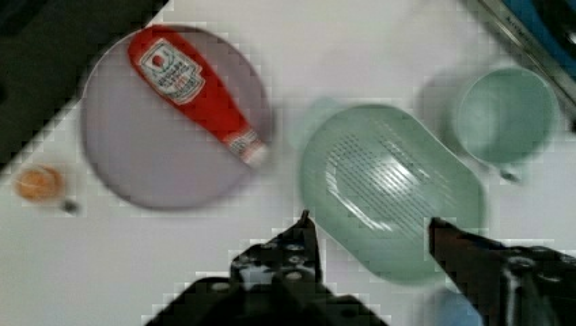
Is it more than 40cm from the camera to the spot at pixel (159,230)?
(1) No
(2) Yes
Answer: (2) Yes
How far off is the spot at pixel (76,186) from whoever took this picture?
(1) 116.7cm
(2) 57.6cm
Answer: (2) 57.6cm
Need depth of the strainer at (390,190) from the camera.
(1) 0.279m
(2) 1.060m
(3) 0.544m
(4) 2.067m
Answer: (3) 0.544m
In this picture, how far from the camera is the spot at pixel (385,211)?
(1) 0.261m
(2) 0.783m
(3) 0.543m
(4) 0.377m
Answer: (3) 0.543m
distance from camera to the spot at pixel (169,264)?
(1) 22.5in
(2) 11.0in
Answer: (1) 22.5in
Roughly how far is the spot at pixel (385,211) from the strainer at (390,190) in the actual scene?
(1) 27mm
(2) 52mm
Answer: (1) 27mm
